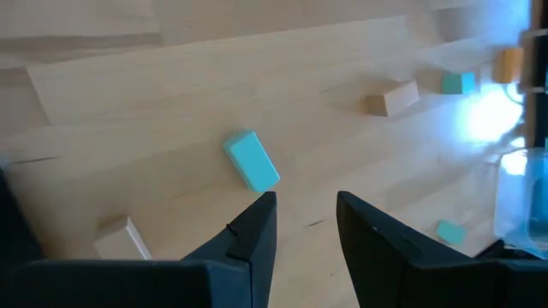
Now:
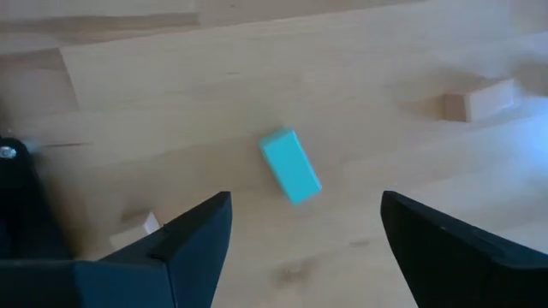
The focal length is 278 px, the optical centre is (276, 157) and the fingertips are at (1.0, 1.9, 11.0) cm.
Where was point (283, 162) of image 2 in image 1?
[247, 158]
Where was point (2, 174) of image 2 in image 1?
out of view
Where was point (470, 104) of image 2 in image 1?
[387, 102]
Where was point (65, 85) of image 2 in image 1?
[34, 102]
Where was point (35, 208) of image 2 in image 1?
[12, 222]
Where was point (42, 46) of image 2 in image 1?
[7, 65]
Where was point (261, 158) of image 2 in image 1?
[226, 158]
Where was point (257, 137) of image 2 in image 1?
[221, 139]
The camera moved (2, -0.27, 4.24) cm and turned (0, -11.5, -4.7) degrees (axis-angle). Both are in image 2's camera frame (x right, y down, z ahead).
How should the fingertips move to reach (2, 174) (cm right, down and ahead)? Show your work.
Match in image 1: out of view, so can't triangulate
Depth by eye ~ 19.5 cm
Right of the camera ~ -19.4 cm
Down from the camera ~ 1.2 cm
Offset = (right, down, depth) - fingertips = (-19.4, 1.2, 19.5) - (1.0, 1.9, 11.0) = (-20.4, -0.7, 8.5) cm
If I closed now, would that point be between the fingertips? no
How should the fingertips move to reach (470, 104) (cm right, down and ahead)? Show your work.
Match in image 1: (387, 102)
Lens distortion: small
With the camera's turn undone = (387, 102) rotated by (0, 11.5, 4.7) degrees = (463, 109)
Parallax in x = 463 - 470 = -7 px, too small to triangulate
Depth by eye ~ 27.0 cm
Right of the camera ~ 19.1 cm
Down from the camera ~ -5.2 cm
Offset = (right, down, depth) - fingertips = (19.1, -5.2, 27.0) - (1.0, 1.9, 11.0) = (18.1, -7.1, 16.0) cm
If I closed now, would that point be between the fingertips? no
